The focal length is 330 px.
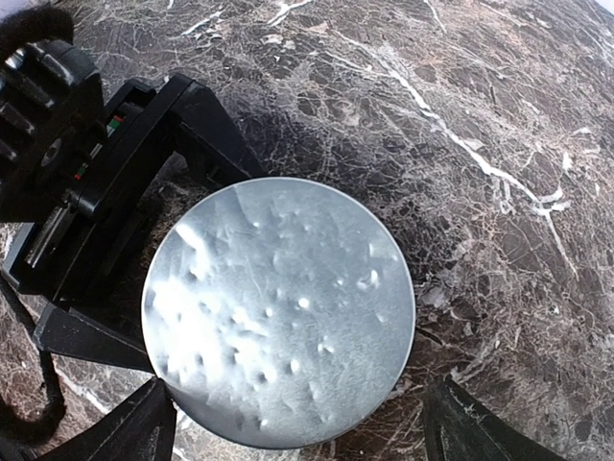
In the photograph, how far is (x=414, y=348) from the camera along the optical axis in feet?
0.48

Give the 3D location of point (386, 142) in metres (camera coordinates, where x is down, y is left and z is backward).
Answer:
(-0.050, -0.050, -0.178)

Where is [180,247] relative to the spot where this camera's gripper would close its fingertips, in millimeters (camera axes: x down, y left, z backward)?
(-47, 37, -4)

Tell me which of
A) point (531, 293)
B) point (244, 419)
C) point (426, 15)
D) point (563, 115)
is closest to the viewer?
point (244, 419)

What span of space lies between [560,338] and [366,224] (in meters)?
0.15

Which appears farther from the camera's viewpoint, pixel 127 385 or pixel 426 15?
pixel 426 15

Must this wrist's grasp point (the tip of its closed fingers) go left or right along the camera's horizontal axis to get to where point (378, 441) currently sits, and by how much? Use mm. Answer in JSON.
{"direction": "right", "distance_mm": 38}

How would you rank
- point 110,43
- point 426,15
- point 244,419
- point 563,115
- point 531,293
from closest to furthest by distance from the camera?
1. point 244,419
2. point 531,293
3. point 563,115
4. point 426,15
5. point 110,43

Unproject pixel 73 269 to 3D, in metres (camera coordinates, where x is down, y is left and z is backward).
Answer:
(0.016, 0.095, -0.116)

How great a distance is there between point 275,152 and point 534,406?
20.5 centimetres

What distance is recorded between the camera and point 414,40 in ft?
0.67

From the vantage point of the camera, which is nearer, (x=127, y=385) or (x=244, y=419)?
(x=244, y=419)

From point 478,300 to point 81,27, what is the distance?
0.43m

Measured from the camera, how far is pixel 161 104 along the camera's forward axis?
11.8 centimetres

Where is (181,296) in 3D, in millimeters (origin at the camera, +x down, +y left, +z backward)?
(19, 35, -93)

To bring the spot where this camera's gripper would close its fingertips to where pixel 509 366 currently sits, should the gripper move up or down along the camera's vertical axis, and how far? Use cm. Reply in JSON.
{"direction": "down", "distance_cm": 1.8}

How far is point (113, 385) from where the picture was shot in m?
0.15

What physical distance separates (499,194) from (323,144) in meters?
0.11

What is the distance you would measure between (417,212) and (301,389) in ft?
0.38

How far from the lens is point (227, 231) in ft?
0.32

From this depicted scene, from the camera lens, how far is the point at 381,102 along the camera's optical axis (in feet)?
0.61

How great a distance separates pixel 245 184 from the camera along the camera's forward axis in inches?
4.00

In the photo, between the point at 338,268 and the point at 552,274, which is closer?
the point at 338,268

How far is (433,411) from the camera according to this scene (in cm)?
9.1

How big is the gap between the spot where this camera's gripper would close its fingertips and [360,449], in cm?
7.2

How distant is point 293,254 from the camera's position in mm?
95
